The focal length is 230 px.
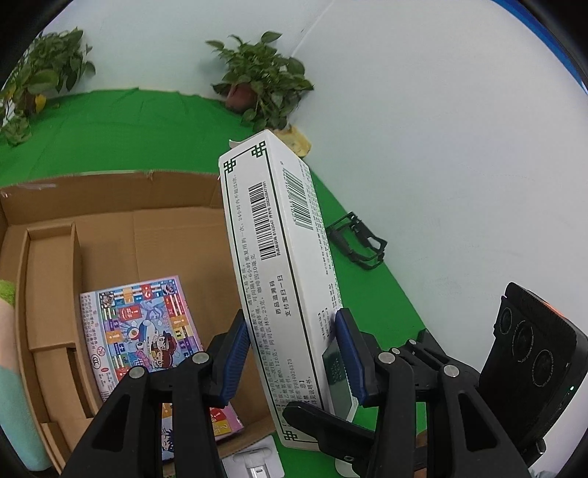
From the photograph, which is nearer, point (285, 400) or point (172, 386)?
point (172, 386)

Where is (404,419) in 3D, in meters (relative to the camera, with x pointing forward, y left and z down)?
(0.045, -0.031, 0.046)

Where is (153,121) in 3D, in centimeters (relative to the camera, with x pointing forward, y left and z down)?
(47.7, 41.2, -39.0)

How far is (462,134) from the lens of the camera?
0.378m

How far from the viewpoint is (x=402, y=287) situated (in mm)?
587

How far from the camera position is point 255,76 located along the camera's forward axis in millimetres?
603

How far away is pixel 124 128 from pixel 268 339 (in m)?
0.654

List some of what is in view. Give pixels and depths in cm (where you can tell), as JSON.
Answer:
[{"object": "colourful flat game pack", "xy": [143, 323], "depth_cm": 19.5}, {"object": "pastel plush toy", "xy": [11, 367]}, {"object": "cardboard divider", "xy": [47, 293]}, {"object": "open cardboard box", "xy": [110, 228], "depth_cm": 25.5}, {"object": "long white medicine box", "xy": [283, 257], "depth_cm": 10.2}]

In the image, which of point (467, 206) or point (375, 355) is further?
point (467, 206)

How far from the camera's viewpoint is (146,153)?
397mm

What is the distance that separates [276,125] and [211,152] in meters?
0.374

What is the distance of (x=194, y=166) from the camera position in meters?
0.454

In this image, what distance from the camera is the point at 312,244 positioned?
121mm

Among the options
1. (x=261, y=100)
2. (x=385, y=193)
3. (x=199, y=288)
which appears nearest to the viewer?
(x=199, y=288)

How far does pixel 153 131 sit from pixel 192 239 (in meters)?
0.397

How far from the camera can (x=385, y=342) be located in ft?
1.421

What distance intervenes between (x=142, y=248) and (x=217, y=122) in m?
0.570

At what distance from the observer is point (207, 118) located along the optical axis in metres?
0.634
